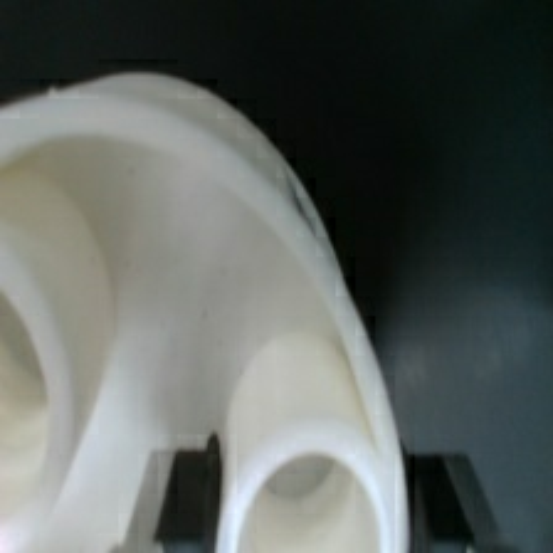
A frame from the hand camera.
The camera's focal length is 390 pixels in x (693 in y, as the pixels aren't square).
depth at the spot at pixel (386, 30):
8 cm
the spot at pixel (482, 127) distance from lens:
9 cm
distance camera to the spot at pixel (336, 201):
9 cm
